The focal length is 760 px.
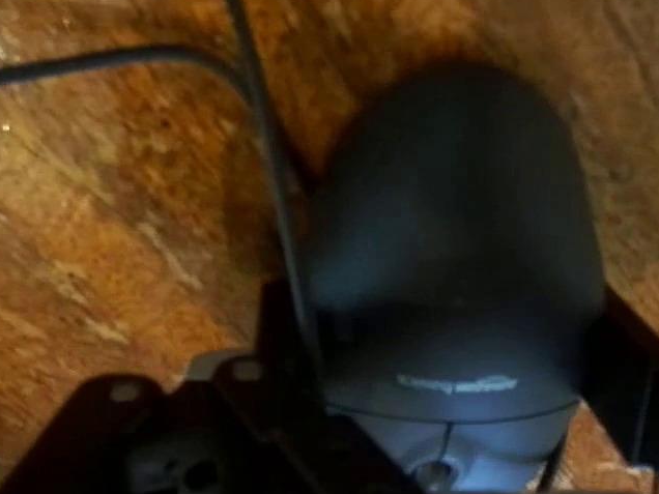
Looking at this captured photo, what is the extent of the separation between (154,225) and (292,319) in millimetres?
36

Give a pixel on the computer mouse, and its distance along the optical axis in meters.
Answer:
[456, 202], 0.137 meters

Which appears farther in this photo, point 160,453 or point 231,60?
point 231,60

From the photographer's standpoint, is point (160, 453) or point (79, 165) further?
point (79, 165)

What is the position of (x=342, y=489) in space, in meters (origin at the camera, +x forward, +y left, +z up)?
(0.089, -0.001, -0.028)

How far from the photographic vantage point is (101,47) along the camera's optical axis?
0.135 meters

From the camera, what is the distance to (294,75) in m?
0.144

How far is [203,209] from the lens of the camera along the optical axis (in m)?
0.155

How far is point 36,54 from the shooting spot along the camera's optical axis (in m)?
0.134

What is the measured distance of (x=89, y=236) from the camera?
154 mm

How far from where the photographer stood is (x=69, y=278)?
0.158 m

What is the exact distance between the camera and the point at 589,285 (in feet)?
0.479

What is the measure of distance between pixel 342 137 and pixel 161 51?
38mm

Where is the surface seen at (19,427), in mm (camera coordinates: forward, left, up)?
(175, 73, -42)

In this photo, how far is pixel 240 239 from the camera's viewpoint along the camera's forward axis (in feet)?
0.523

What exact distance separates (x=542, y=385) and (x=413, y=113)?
0.184 ft

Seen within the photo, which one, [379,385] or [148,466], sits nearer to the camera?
[148,466]
